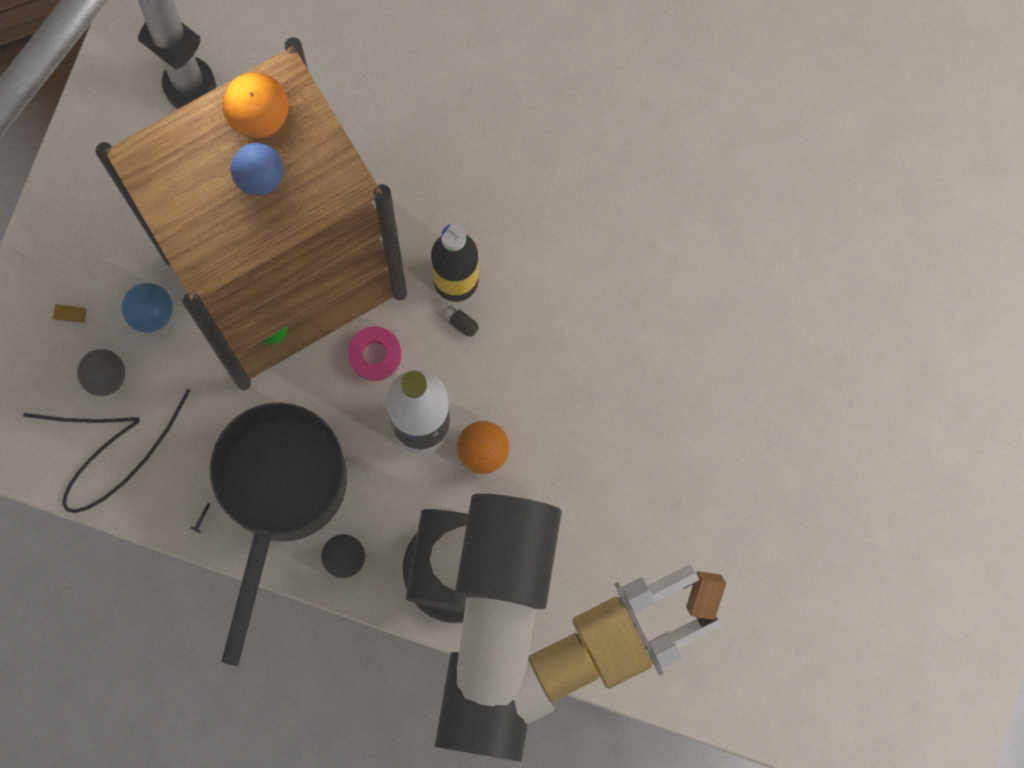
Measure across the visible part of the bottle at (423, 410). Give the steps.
Physical span ≈ 7.3 cm
Endpoints: (390, 417), (448, 406)
Span in pixels = √((448 - 390)² + (417 - 406)²) = 59 px
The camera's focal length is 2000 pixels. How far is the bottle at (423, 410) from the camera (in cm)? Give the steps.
Distance from the camera = focal length × physical span / span in pixels = 2000 × 7.3 / 59 = 247.5 cm
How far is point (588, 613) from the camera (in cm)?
234.3
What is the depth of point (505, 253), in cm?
267.6
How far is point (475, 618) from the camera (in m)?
2.264
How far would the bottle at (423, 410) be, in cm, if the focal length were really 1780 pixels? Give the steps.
Distance from the camera = focal length × physical span / span in pixels = 1780 × 7.3 / 59 = 220.2 cm
